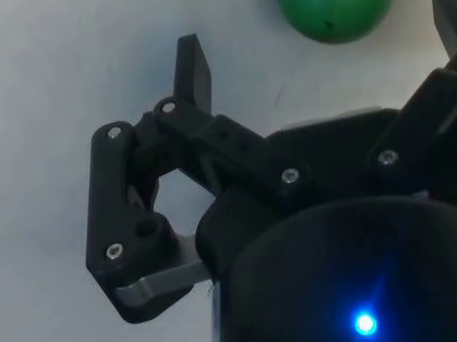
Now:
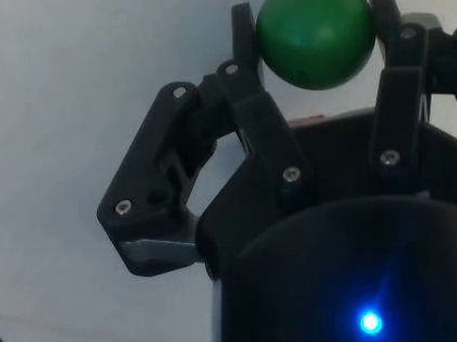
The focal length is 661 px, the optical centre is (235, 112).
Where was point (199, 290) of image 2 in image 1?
[180, 333]
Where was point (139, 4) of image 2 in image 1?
[105, 51]
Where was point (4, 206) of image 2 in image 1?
out of view
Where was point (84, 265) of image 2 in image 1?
[53, 312]
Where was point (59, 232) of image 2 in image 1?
[23, 282]
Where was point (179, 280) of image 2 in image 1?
[158, 325]
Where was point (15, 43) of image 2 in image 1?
out of view
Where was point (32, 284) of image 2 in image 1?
out of view
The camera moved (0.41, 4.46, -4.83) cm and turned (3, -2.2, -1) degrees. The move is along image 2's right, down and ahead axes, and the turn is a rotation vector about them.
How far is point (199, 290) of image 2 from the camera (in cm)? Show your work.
In image 1: (180, 333)
Lens distortion: small
Corrected for the turn = (180, 333) rotated by (-3, 2.2, 1) degrees = (200, 371)
Parallax in y = 371 - 290 = 81 px
Pixels from centre = 371 - 112 = 259 px
Depth = (focal length * move down - pixels from centre * move ahead) / parallax = (661 * 4.46 - 259 * (-4.83)) / 81 = (2948.06 - (-1250.97)) / 81 = 4199.03 / 81 = 51.8 cm
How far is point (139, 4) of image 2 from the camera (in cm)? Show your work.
In image 1: (105, 51)
Lens distortion: small
Corrected for the turn = (105, 51) rotated by (-3, 2.2, 1) degrees = (132, 84)
Parallax in y = 84 - 4 = 80 px
Pixels from centre = 84 - 112 = -28 px
Depth = (focal length * move down - pixels from centre * move ahead) / parallax = (661 * 4.46 - (-28) * (-4.83)) / 80 = (2948.06 - 135.24) / 80 = 2812.82 / 80 = 35.2 cm
